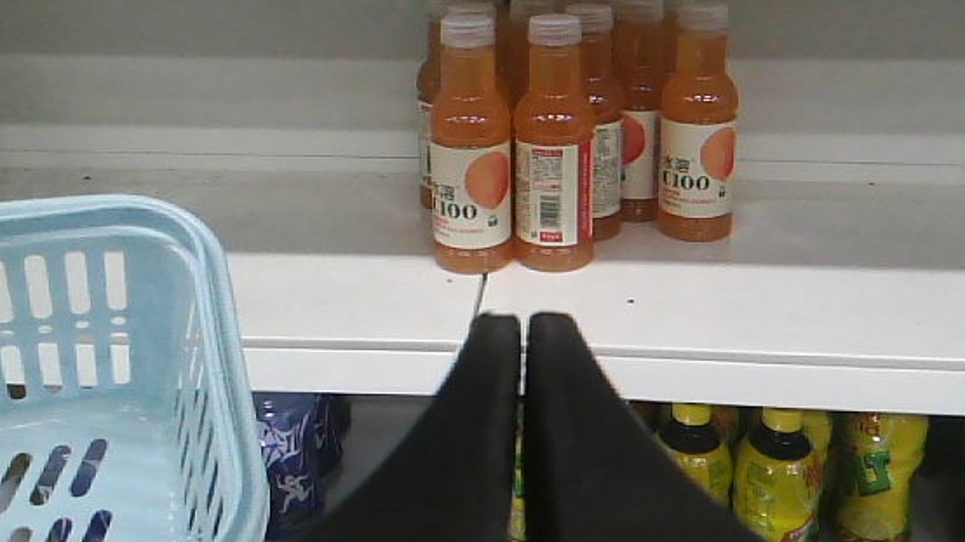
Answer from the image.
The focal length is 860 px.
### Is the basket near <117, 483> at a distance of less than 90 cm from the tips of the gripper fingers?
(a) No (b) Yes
b

